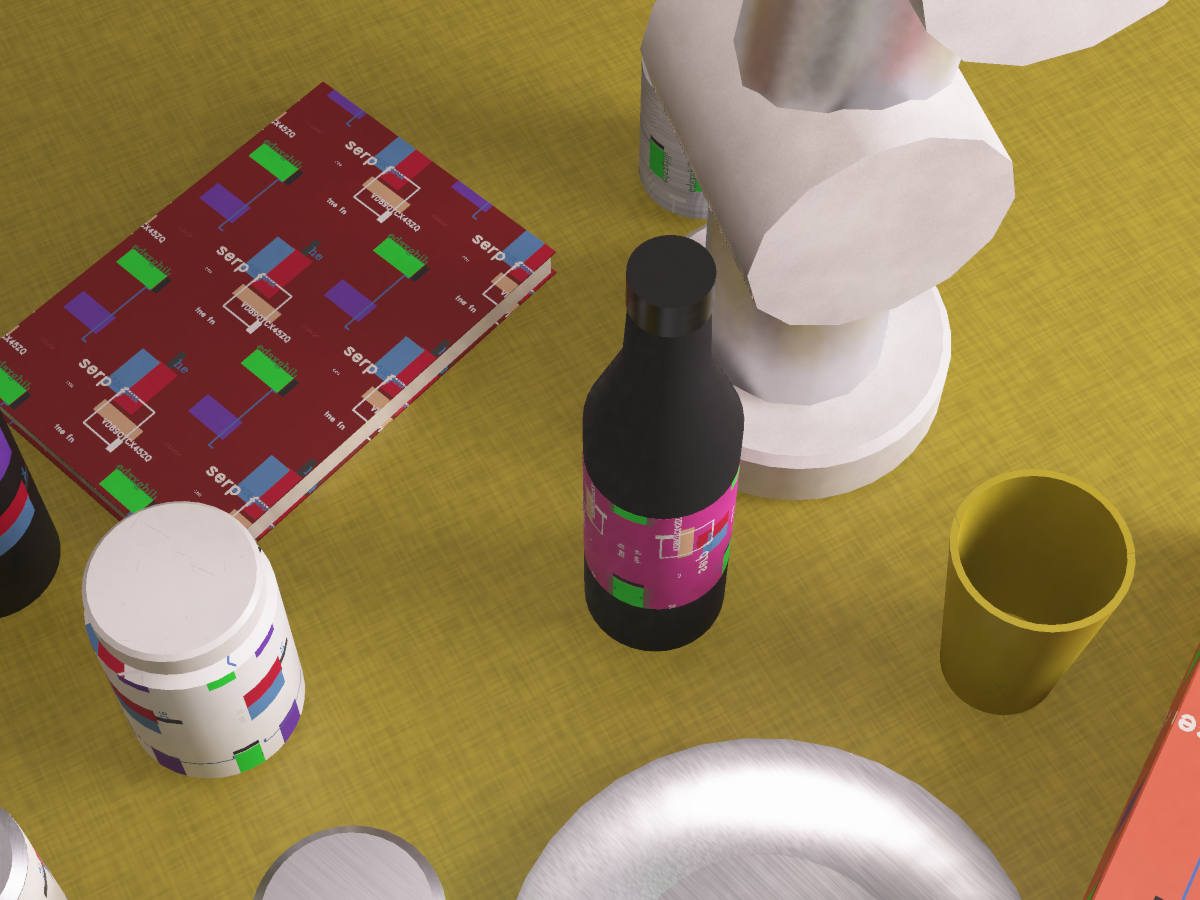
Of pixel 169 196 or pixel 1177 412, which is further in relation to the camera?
pixel 169 196

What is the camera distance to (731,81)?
2.488 ft

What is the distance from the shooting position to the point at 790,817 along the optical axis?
825 millimetres

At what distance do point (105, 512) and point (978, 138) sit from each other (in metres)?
0.413

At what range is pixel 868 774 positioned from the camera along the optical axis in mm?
829

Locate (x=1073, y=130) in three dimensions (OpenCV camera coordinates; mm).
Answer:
(232, -156, 1016)

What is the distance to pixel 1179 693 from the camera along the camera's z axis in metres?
0.835

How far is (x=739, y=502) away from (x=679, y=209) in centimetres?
15.5

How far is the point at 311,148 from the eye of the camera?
98.8 cm

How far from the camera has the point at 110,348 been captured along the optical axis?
3.049 ft

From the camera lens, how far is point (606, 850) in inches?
32.08

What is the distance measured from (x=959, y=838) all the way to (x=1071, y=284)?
0.288 m

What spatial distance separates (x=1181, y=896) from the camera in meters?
0.751

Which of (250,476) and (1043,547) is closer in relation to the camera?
(1043,547)

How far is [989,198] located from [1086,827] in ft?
0.846

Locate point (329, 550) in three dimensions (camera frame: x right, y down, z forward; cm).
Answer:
(-11.7, 4.3, 89.6)

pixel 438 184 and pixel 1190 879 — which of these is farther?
pixel 438 184
